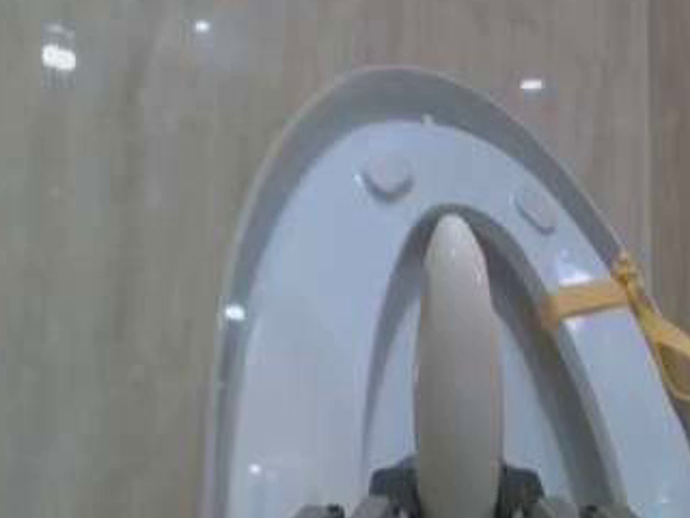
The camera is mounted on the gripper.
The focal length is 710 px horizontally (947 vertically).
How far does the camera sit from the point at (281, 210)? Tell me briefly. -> Looks like 47.6 cm.
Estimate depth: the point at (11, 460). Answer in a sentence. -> I'd estimate 62.2 cm.
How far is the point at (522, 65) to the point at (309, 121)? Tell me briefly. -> Around 51.2 cm, point to point.
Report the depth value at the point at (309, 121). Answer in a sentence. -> It's 51.4 cm away.
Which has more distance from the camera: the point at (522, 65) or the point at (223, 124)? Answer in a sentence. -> The point at (522, 65) is the more distant one.
